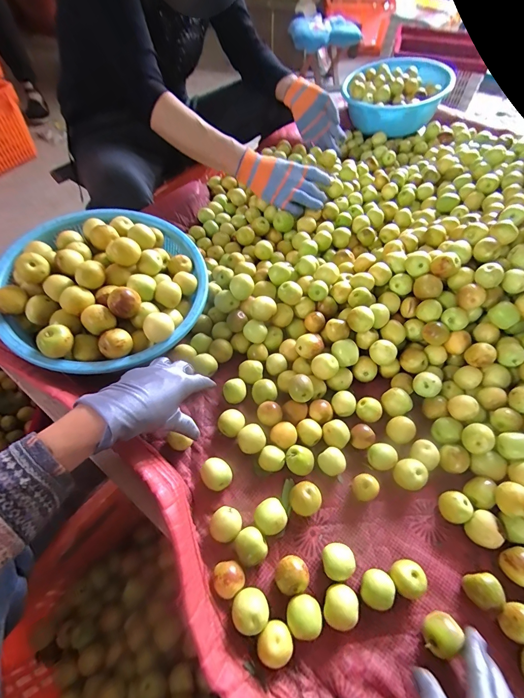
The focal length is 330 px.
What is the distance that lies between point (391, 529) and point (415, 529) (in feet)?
0.093

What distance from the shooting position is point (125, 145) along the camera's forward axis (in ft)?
2.635

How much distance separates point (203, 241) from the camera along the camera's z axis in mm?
614

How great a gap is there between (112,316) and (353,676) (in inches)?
17.26

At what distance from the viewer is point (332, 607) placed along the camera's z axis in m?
0.312

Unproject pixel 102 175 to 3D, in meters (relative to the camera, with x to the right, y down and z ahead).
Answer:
(-0.329, -0.359, 0.679)

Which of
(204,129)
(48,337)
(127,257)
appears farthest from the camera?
(204,129)

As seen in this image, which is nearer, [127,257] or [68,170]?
[127,257]

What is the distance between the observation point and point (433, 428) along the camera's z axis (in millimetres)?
429

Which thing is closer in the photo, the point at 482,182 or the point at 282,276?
the point at 282,276

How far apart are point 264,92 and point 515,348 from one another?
33.23 inches

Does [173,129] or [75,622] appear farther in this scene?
[173,129]

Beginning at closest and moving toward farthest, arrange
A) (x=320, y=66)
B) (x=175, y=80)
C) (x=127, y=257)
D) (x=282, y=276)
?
1. (x=127, y=257)
2. (x=282, y=276)
3. (x=175, y=80)
4. (x=320, y=66)

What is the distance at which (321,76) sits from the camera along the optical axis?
2159 mm

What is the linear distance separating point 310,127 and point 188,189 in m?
0.351

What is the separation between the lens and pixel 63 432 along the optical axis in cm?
27.8

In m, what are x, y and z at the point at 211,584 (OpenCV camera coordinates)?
(-0.050, 0.234, 0.325)

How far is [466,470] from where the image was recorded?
399 millimetres

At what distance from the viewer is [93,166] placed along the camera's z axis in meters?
0.694

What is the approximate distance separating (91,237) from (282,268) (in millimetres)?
282

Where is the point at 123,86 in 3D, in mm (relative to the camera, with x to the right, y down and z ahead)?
(-282, -536, 669)

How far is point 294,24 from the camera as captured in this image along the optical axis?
186.6cm

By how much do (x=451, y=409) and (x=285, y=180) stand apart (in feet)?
1.535
